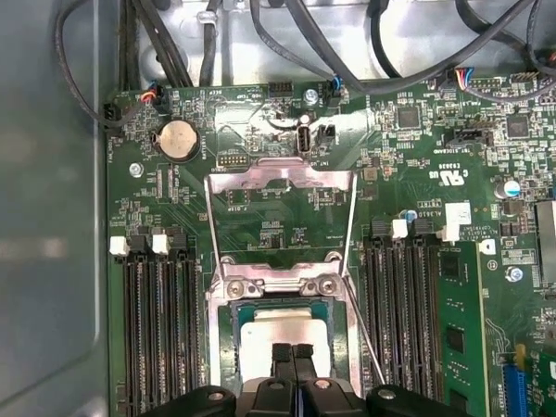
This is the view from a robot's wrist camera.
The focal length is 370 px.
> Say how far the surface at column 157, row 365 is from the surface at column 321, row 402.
4.5 in
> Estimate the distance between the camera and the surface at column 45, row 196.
5.7 in
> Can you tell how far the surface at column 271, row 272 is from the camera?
7.3 in
